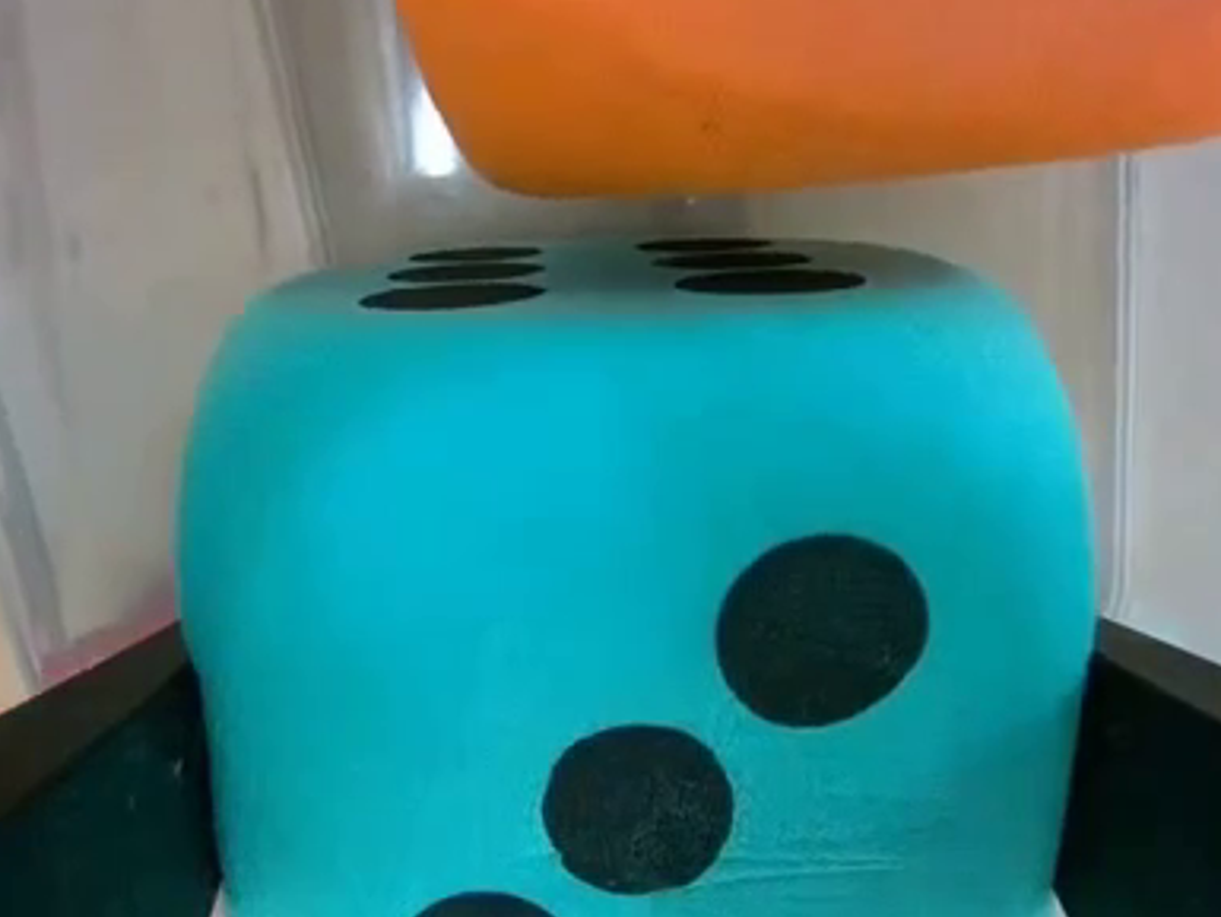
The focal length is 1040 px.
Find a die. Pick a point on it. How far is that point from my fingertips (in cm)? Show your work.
Where the fingertips would meet: at (646, 648), depth ≈ 10.9 cm
Die: at (635, 531), depth ≈ 7.4 cm
Forward = object depth - fingertip depth = 7.4 - 10.9 = -3.5 cm
Right of the fingertips ≈ -0.4 cm
Down from the fingertips ≈ -1.4 cm
Total distance = sqrt(forward^2 + right^2 + down^2) = sqrt((-3.5)^2 + (-0.4)^2 + (-1.4)^2) = 3.8 cm
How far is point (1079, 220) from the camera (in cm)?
14.5
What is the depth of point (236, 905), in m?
0.09
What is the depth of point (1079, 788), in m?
0.09
